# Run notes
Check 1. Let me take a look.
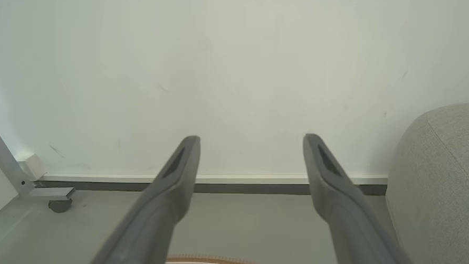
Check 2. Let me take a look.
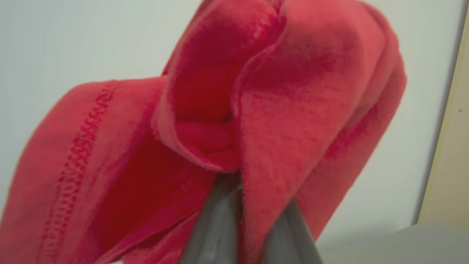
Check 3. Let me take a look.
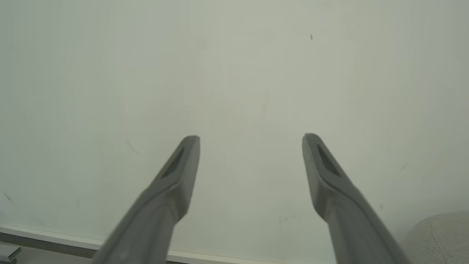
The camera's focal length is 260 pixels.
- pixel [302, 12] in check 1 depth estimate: 19.9 inches
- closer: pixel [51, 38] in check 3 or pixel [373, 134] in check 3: pixel [373, 134] in check 3
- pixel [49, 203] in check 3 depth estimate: 28.8 inches
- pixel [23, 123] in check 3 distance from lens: 26.2 inches
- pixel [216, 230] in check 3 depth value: 24.0 inches
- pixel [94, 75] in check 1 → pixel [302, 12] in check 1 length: 21.1 inches
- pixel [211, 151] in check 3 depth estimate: 21.4 inches
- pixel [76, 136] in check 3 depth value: 24.9 inches
